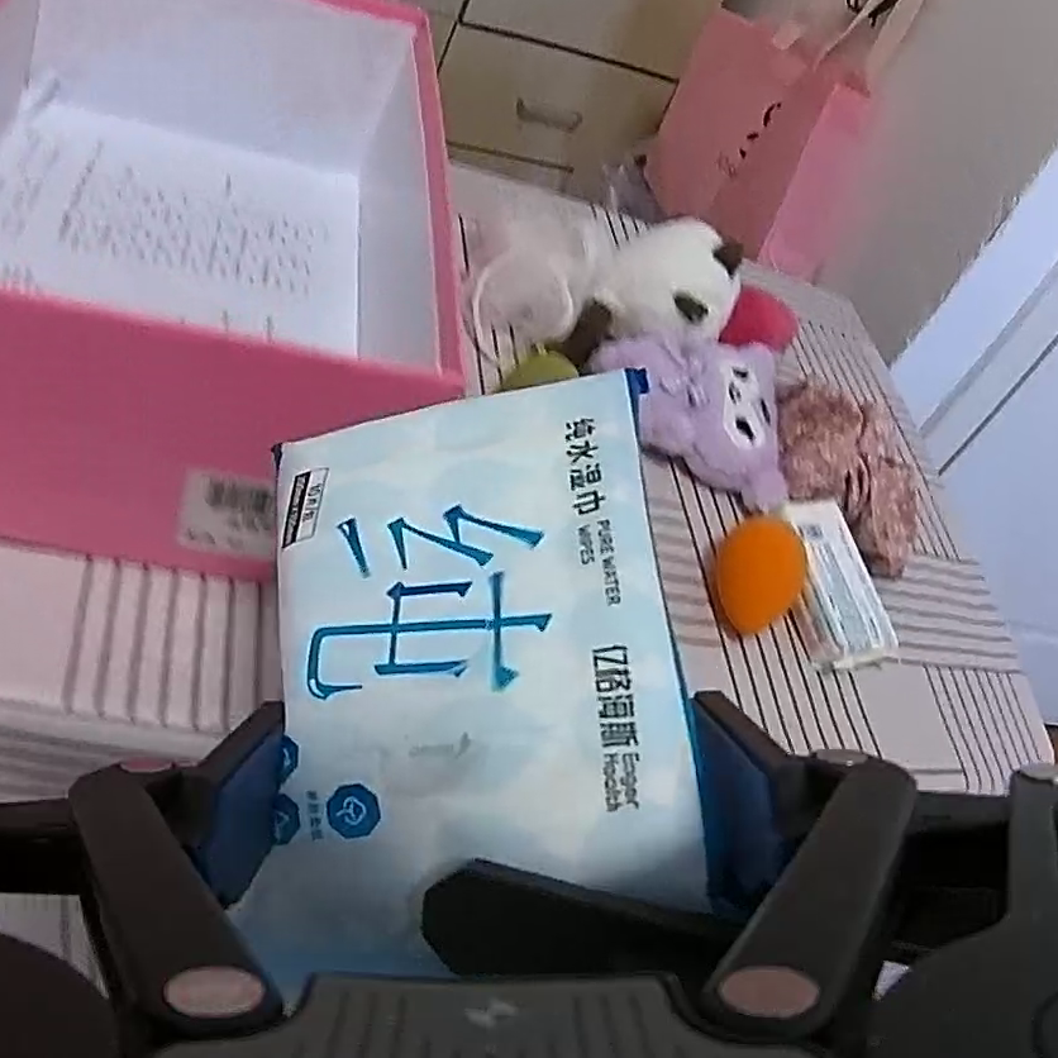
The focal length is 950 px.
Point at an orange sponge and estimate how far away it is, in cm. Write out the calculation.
Pixel: (759, 578)
Edge pixels: (709, 597), (803, 550)
Span in pixels = √((803 − 709)² + (597 − 550)²) = 105 px
Actual span ≈ 4.5 cm
Depth = focal length × actual span ÷ span in pixels = 950 × 4.5 ÷ 105 = 40.7 cm
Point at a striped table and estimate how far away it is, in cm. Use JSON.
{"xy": [32, 629], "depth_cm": 27.8}
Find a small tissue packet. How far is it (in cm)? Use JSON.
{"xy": [848, 597], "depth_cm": 40.5}
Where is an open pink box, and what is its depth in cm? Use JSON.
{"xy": [95, 389], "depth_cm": 24.5}
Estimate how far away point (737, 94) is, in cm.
100.9
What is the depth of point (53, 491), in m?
0.276
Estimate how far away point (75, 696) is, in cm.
27.1
